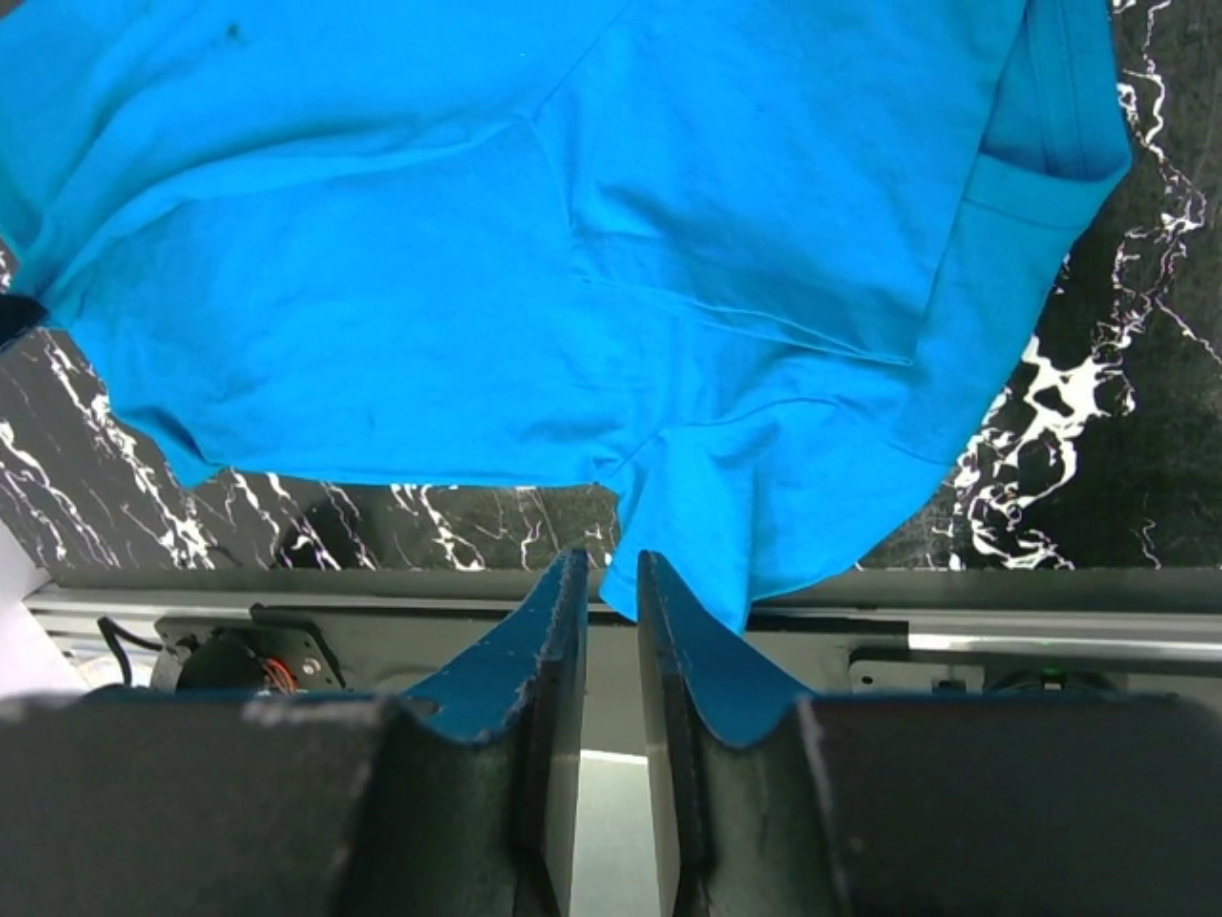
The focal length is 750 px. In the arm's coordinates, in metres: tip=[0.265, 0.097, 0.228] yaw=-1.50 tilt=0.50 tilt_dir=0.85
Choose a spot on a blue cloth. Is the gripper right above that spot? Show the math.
Blue cloth: pixel (715, 258)
Where the gripper would land: (791, 281)
Gap right in the picture ≈ -0.034 m
Gap up in the picture ≈ 0.007 m
Picture right, in the arm's axes = (cos(yaw), sin(yaw)) = (cos(-1.50), sin(-1.50)) = (0.071, -0.997)
Picture up, in the arm's axes = (-sin(yaw), cos(yaw)) = (0.997, 0.071)
Move = gap right * picture right + gap up * picture up = -0.034 * (0.071, -0.997) + 0.007 * (0.997, 0.071) = (0.005, 0.034) m
New position = tip + move = (0.265, 0.097) + (0.005, 0.034) = (0.270, 0.131) m
Length of the move = sqrt(0.005^2 + 0.034^2) = 0.034 m
Lined up (within 0.02 m)? 0.034 >= 0.02, so no
